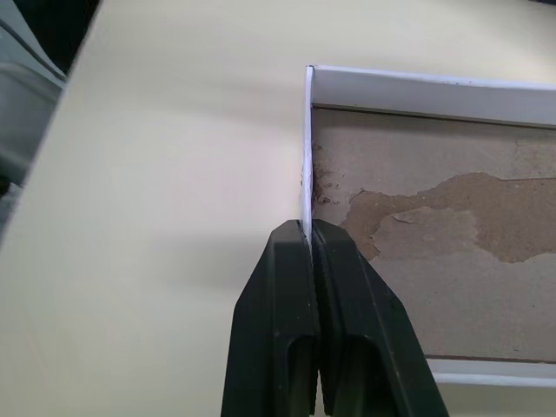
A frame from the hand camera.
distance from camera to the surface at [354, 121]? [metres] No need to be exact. around 0.13 metres
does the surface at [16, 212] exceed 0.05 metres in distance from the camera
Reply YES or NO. YES
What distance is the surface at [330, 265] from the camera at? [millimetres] around 70 millimetres
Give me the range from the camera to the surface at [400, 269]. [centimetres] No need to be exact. around 11 centimetres
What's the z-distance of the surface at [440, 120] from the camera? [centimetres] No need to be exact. around 13 centimetres
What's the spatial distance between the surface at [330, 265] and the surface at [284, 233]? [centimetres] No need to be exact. around 2 centimetres
